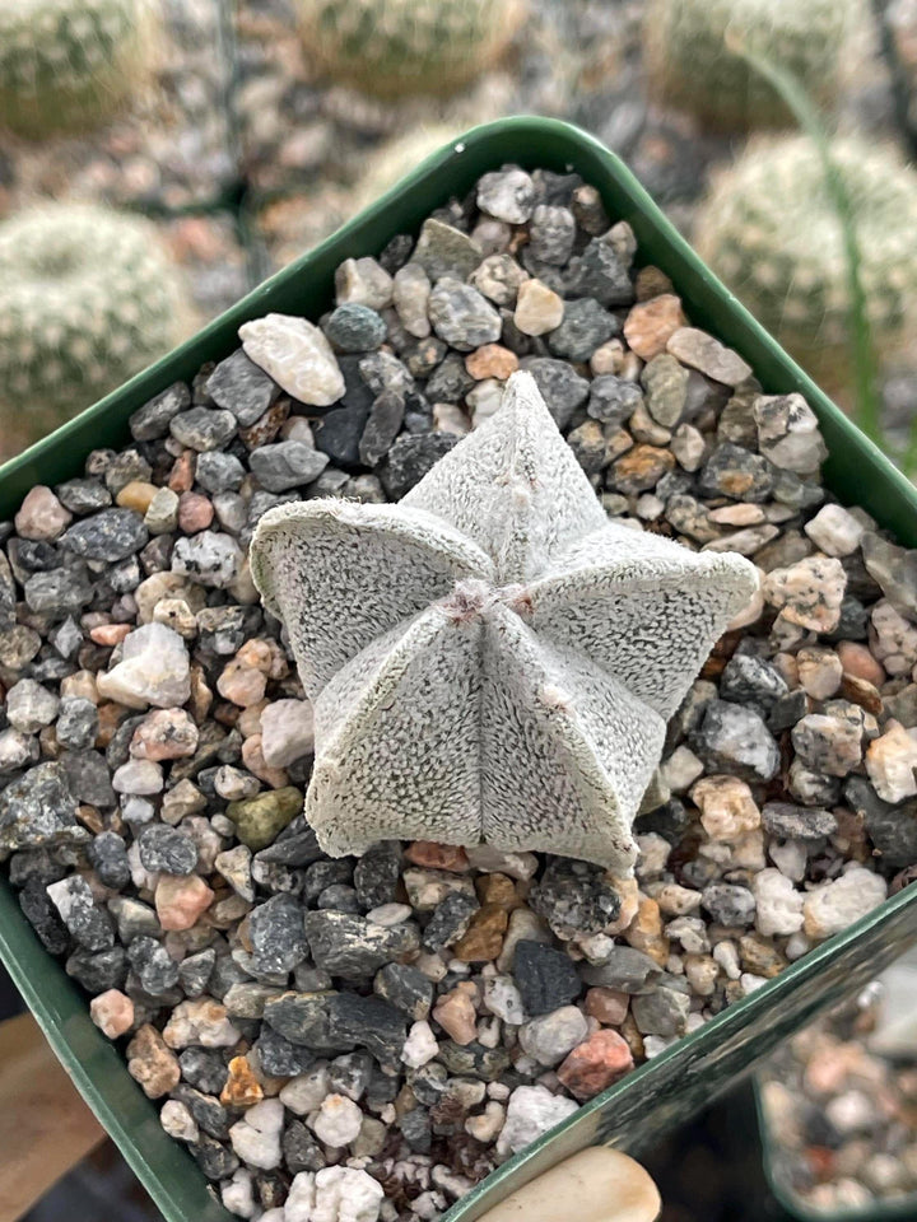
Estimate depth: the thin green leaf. 18.8 cm.
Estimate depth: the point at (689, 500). 19.6 cm.
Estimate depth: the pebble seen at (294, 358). 19.6 cm.
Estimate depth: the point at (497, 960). 18.7 cm.
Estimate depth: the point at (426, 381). 20.3 cm.
